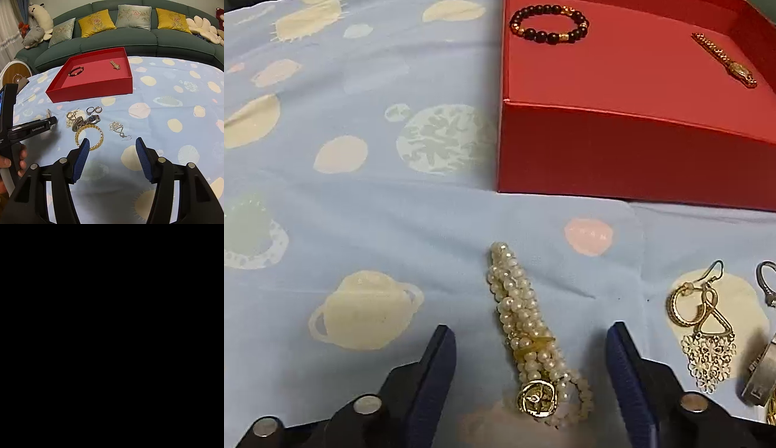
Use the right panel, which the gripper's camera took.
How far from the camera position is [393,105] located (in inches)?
7.63

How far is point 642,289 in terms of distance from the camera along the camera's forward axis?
136mm

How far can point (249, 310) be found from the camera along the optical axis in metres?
0.125

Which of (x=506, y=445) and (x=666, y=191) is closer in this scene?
(x=506, y=445)

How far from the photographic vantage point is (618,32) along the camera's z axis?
25.6 centimetres

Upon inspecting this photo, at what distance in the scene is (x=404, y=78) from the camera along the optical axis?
207mm

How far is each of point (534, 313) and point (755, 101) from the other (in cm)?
25.2

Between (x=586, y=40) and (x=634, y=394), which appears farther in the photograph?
(x=586, y=40)

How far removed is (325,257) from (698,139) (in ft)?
0.514

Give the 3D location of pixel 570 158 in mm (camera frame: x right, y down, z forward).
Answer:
(26, -25, 136)

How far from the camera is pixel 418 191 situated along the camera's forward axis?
0.527 feet

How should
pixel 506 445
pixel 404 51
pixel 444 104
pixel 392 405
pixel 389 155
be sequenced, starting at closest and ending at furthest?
pixel 392 405, pixel 506 445, pixel 389 155, pixel 444 104, pixel 404 51

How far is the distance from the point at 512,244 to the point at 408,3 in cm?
25.4

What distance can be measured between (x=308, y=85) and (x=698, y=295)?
0.255 m

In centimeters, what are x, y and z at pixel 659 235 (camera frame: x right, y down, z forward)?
(6.9, 0.4, 14.9)

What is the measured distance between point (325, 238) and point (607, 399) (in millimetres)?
130

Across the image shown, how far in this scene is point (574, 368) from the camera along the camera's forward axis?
0.120 meters

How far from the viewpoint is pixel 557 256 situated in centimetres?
14.2

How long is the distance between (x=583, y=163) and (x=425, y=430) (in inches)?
4.26

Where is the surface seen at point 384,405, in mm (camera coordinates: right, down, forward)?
(-28, 42, 76)

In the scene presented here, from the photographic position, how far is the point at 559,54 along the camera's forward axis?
226 millimetres

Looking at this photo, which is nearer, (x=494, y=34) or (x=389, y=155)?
(x=389, y=155)

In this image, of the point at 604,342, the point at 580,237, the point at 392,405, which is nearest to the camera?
the point at 392,405
